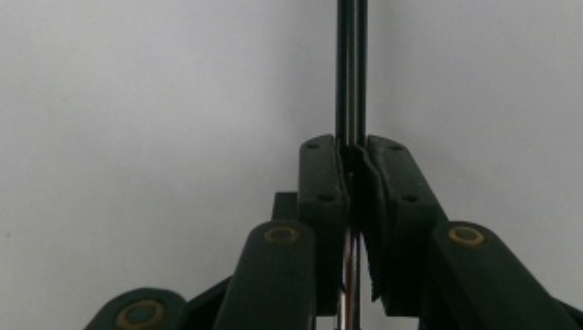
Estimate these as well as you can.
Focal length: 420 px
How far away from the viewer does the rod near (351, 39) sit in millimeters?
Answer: 89 millimetres
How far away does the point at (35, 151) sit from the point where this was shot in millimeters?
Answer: 132 millimetres
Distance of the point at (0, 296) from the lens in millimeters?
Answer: 137 millimetres
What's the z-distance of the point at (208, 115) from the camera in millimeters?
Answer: 129 millimetres
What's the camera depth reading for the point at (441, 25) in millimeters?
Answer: 124 millimetres
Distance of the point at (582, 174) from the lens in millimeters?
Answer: 128 millimetres
